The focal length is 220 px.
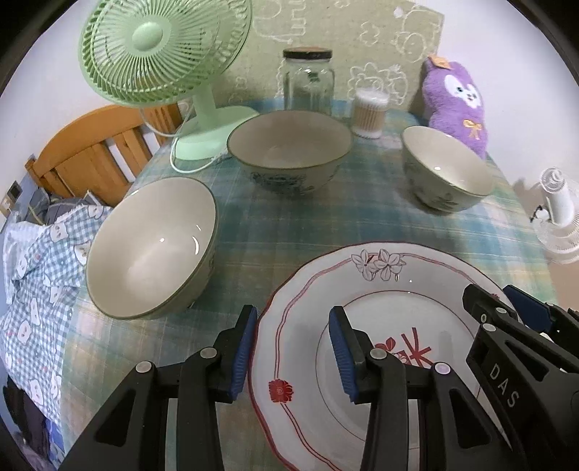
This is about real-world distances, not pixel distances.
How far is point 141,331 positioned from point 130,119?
1.678ft

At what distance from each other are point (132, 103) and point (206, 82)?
101mm

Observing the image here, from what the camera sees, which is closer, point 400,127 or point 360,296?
point 360,296

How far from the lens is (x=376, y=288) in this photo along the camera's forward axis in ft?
0.494

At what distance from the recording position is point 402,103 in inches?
13.79

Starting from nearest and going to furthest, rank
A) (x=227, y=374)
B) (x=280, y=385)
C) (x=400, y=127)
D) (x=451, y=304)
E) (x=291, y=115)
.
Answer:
(x=227, y=374), (x=280, y=385), (x=451, y=304), (x=291, y=115), (x=400, y=127)

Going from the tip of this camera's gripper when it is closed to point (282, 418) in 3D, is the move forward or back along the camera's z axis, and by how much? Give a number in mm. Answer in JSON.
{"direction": "back", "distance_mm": 51}

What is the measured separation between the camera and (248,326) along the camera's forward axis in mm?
97

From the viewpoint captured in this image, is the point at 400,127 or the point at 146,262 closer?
the point at 146,262

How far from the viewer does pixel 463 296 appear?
0.121 m

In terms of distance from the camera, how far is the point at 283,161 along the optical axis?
238 millimetres

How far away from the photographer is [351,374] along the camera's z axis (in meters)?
0.069

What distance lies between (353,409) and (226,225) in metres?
0.201

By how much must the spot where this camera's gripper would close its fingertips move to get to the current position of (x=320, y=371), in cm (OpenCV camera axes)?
(1.7, 3.3, -1.6)

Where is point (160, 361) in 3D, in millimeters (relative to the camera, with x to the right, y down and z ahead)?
(-116, 96, 154)

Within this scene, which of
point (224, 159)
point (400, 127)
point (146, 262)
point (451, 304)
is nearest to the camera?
point (451, 304)

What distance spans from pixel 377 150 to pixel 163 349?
367 millimetres

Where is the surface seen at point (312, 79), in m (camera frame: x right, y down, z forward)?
(0.028, -0.234, 0.233)

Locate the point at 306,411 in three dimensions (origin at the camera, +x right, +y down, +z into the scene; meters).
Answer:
(0.007, 0.077, 0.089)

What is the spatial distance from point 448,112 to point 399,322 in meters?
0.359

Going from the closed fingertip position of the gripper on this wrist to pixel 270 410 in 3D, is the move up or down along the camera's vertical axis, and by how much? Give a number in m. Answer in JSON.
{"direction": "down", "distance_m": 0.034}

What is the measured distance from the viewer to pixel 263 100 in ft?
1.259

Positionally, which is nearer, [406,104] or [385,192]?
[385,192]

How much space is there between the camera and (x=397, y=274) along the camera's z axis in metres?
0.151

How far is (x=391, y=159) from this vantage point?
0.281 meters

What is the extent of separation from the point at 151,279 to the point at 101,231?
0.066 meters

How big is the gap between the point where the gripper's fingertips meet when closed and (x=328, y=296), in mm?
26
